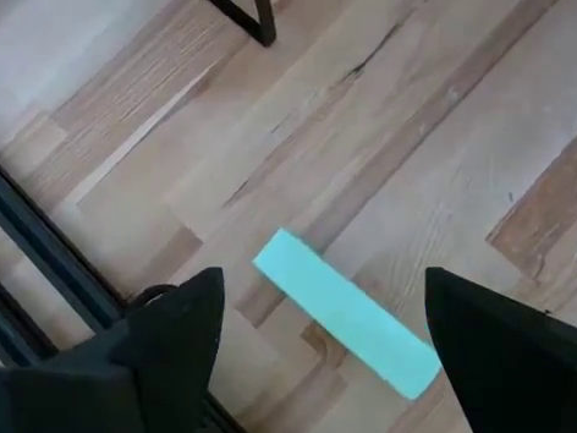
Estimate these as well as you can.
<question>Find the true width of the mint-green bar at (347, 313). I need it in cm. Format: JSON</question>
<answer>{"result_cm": 2.7}</answer>
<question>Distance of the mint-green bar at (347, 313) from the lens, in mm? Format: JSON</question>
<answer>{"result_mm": 204}</answer>
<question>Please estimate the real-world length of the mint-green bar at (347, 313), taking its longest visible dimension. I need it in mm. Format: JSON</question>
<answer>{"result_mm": 110}</answer>
